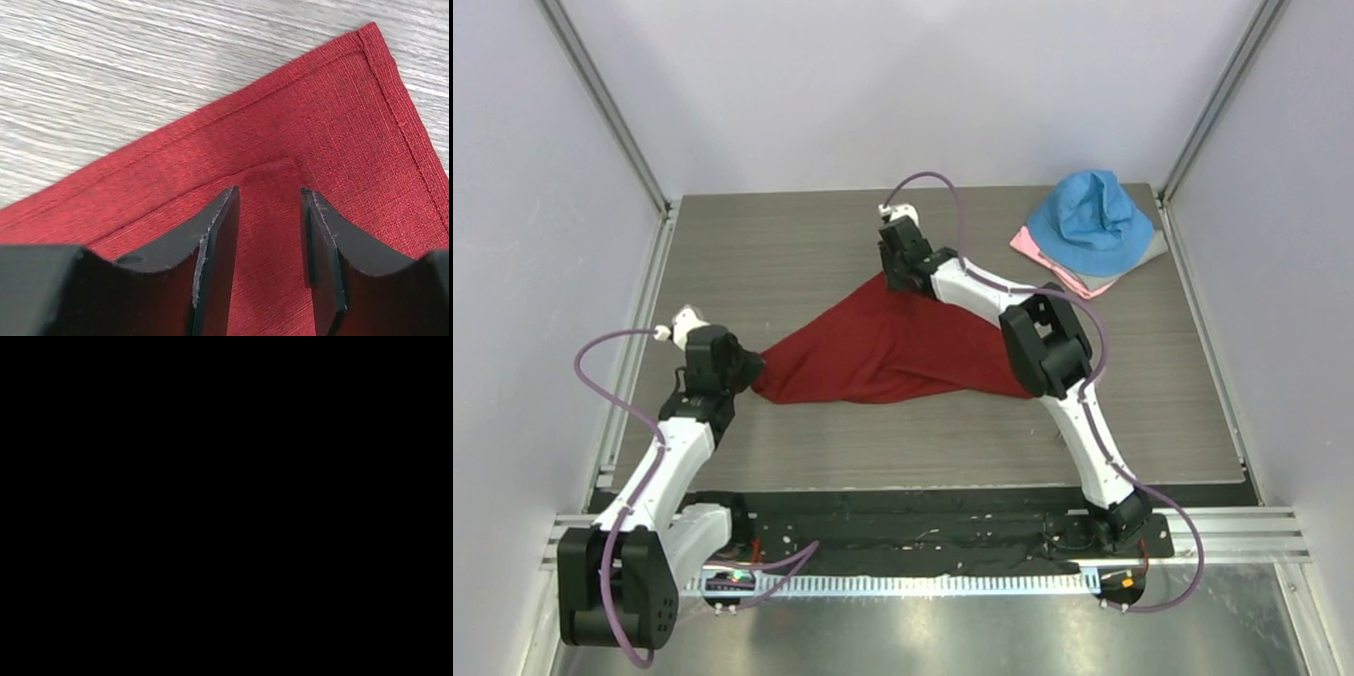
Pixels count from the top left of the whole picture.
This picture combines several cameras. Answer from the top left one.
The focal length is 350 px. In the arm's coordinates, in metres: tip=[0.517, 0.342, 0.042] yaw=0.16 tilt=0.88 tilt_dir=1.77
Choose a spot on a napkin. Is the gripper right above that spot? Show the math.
Napkin: at (347, 113)
Where the gripper would land: (271, 196)
Gap right in the image ≈ 0.033 m
Gap up in the image ≈ 0.037 m
Image right, in the arm's axes = (cos(yaw), sin(yaw)) = (cos(0.16), sin(0.16)) = (0.987, 0.159)
Image up, in the arm's axes = (-sin(yaw), cos(yaw)) = (-0.159, 0.987)
Move = gap right × image right + gap up × image up = 0.033 × (0.987, 0.159) + 0.037 × (-0.159, 0.987) = (0.027, 0.042) m
Target = tip + move = (0.517, 0.342) + (0.027, 0.042) = (0.544, 0.384) m
Length of the move = √(0.027² + 0.042²) = 0.050 m
Lined up (within 0.02 m)? 0.050 ≥ 0.02, so no
